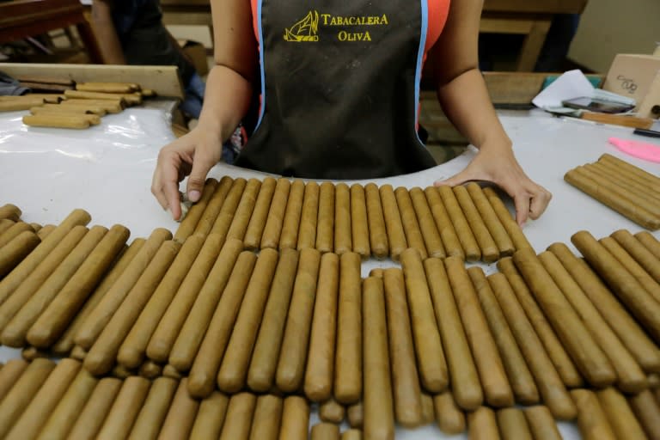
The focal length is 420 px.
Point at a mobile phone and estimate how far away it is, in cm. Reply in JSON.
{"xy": [597, 105], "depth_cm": 69.8}
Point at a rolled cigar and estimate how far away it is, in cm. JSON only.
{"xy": [401, 351], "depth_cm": 33.1}
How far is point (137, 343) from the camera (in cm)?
33.2
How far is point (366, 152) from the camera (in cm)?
55.9
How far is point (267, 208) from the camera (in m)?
0.460
